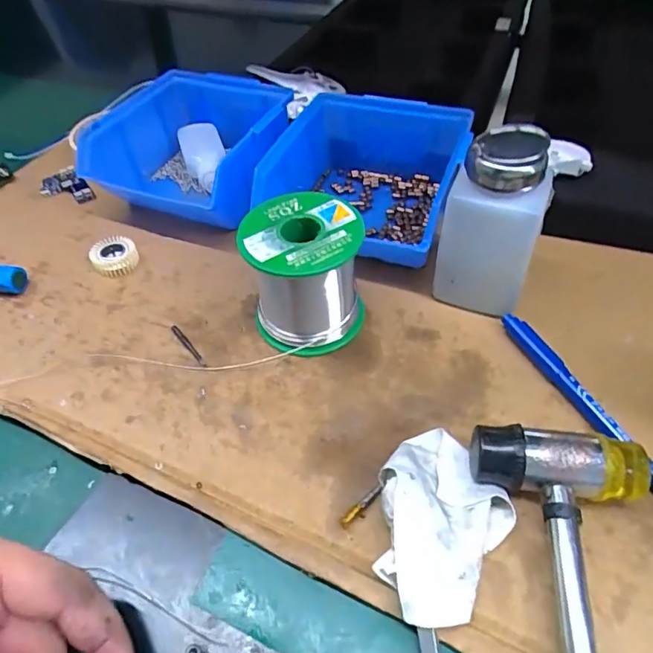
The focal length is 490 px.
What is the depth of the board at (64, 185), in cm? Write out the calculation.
Opposite edges: (41, 183), (95, 195)
Physical span ≈ 4.8 cm
Span in the image = √((95 − 41)² + (195 − 183)²) = 55 px
Distance = focal length × physical span ÷ span in the image = 490 × 4.8 ÷ 55 = 42.8 cm
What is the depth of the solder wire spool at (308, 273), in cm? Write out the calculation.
Opposite edges: (299, 192), (299, 356)
Physical span ≈ 9.8 cm
Span in the image = 356 − 192 = 164 px
Distance = focal length × physical span ÷ span in the image = 490 × 9.8 ÷ 164 = 29.3 cm
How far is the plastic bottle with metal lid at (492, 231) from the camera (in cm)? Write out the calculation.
Opposite edges: (526, 123), (463, 309)
Physical span ≈ 11.4 cm
Span in the image = √((526 − 463)² + (309 − 123)²) = 196 px
Distance = focal length × physical span ÷ span in the image = 490 × 11.4 ÷ 196 = 28.5 cm
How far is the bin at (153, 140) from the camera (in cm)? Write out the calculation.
Opposite edges: (77, 137), (252, 185)
Physical span ≈ 14.8 cm
Span in the image = √((252 − 77)² + (185 − 137)²) = 181 px
Distance = focal length × physical span ÷ span in the image = 490 × 14.8 ÷ 181 = 40.1 cm
